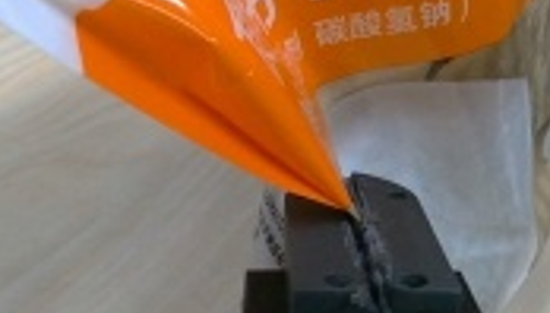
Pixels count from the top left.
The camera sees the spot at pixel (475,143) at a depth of 0.111 m.
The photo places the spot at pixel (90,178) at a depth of 0.202 m.
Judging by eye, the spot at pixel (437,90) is 0.101 m from the camera.
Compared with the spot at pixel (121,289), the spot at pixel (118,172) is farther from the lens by 0.027 m.
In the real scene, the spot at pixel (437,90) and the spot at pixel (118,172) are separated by 0.127 m, point to point.
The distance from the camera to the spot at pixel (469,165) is 0.113 m.
